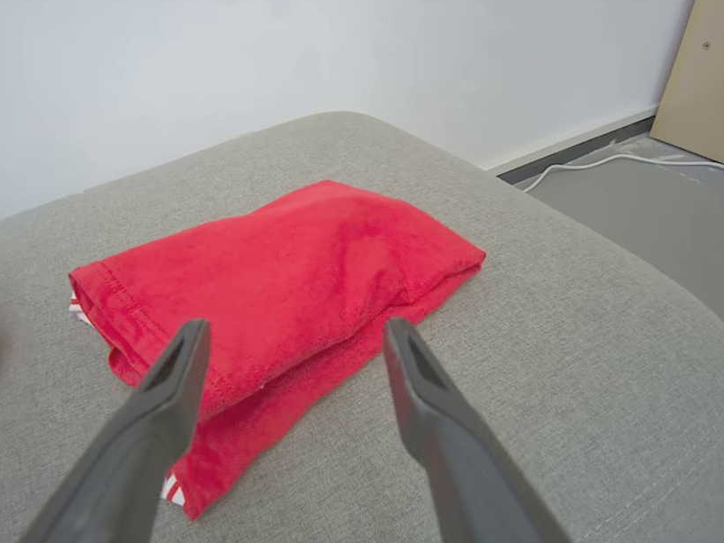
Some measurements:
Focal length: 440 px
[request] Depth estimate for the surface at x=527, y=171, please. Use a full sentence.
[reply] The distance between the camera and the surface at x=527, y=171 comes out to 99.8 centimeters.
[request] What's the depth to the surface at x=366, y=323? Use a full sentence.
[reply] From the viewpoint of this photo, the surface at x=366, y=323 is 23.7 centimeters away.
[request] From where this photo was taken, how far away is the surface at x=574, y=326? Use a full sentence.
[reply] The z-distance from the camera to the surface at x=574, y=326 is 26.0 centimeters.
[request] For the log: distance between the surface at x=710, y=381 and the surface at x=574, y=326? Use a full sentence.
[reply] The real-world distance between the surface at x=710, y=381 and the surface at x=574, y=326 is approximately 7.5 centimeters.
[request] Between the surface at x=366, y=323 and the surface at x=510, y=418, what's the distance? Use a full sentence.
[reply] As the crow flies, the surface at x=366, y=323 to the surface at x=510, y=418 is 8.5 centimeters.
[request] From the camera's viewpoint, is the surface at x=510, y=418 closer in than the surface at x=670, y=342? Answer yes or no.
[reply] yes
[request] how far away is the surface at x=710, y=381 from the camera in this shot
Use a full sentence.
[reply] The range from the camera to the surface at x=710, y=381 is 25.1 centimeters.
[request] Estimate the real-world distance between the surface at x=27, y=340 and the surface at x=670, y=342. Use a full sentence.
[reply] The straight-line distance between the surface at x=27, y=340 and the surface at x=670, y=342 is 37.9 centimeters.
